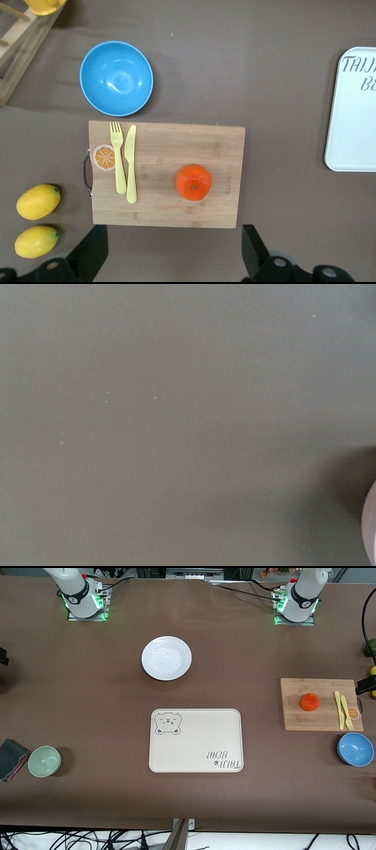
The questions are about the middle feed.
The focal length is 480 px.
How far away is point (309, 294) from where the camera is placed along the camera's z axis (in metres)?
0.536

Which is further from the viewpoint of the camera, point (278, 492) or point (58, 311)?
point (278, 492)

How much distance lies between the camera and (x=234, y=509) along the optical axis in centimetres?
57.6

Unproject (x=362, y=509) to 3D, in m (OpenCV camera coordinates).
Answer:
(0.192, 0.094, 0.549)

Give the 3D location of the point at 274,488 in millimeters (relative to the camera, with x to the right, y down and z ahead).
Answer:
(100, 76, 577)

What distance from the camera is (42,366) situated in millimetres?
511

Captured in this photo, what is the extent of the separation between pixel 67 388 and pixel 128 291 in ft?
0.402

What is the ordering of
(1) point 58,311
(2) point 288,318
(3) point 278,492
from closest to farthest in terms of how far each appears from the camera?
(1) point 58,311, (2) point 288,318, (3) point 278,492

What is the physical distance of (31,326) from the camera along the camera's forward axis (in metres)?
0.501

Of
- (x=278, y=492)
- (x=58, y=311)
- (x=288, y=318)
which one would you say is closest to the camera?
(x=58, y=311)

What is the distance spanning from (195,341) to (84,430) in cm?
15.8

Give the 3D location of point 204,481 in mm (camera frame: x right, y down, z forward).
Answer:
(18, 66, 564)

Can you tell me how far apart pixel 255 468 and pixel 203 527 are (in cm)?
9.3

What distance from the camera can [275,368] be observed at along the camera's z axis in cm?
54.7

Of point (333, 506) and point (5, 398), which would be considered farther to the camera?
point (333, 506)

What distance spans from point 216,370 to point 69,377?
0.162m

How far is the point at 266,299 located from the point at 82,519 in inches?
12.73

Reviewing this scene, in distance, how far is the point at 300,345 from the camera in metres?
0.546

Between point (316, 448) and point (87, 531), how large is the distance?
285 mm

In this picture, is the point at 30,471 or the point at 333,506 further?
the point at 333,506

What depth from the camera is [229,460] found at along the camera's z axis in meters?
0.562

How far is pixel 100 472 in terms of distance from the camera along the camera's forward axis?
0.544 meters

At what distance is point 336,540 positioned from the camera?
0.602 metres
